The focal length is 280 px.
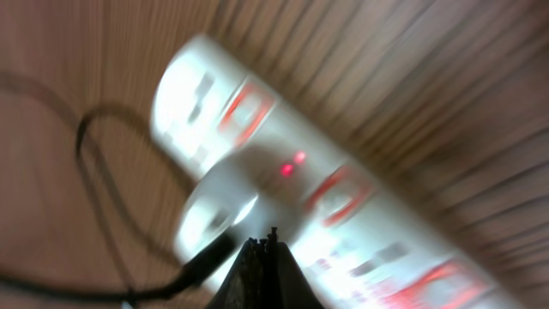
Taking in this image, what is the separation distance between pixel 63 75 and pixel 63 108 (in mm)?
49

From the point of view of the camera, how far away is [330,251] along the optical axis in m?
0.131

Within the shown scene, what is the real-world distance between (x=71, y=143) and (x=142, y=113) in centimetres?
17.8

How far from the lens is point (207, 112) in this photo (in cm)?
13.6

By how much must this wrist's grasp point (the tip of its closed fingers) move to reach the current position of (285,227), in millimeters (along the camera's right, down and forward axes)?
(5, -6, 15)

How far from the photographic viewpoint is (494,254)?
117mm

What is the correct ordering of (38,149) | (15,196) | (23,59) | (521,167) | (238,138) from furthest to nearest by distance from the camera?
1. (15,196)
2. (38,149)
3. (23,59)
4. (238,138)
5. (521,167)

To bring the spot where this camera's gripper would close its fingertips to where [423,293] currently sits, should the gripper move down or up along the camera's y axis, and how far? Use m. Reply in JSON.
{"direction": "down", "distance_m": 0.022}

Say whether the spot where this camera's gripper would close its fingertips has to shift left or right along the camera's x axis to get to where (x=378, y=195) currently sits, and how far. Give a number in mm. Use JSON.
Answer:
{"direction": "right", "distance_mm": 44}

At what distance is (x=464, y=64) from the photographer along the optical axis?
0.095m

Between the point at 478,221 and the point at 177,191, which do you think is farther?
the point at 177,191

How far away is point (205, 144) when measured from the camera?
148 mm

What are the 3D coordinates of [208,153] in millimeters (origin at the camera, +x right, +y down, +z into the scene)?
(-35, 0, 150)

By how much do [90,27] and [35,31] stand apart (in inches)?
3.84

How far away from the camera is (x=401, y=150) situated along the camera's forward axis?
119 mm

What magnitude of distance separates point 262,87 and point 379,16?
0.181 ft

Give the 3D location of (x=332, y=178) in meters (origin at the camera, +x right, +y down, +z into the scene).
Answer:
(0.026, 0.011, 0.119)

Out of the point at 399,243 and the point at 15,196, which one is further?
the point at 15,196

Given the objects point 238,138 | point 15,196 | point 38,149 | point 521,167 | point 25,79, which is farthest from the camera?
point 15,196

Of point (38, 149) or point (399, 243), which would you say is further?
point (38, 149)

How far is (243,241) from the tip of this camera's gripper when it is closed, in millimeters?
13

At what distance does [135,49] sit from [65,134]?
0.210 m

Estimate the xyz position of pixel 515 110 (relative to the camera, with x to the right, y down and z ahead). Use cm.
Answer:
(8.2, -1.4, 9.3)

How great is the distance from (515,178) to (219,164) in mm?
111

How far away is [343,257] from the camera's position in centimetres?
12.8

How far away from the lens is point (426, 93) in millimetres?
105

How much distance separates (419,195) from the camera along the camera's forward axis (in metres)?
0.124
